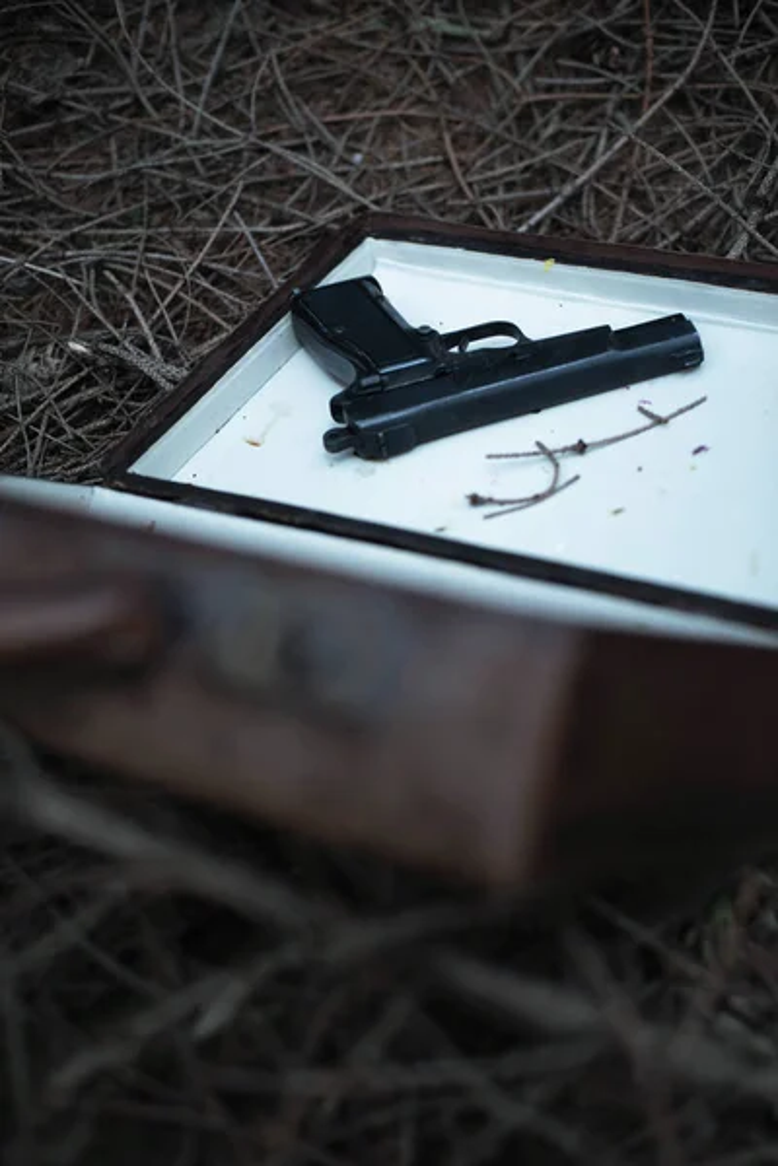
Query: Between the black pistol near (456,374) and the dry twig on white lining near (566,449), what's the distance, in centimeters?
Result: Around 7.2 cm, point to point.
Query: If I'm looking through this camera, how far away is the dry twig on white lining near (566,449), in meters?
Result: 1.011 m.
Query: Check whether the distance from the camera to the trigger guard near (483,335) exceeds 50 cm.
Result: Yes
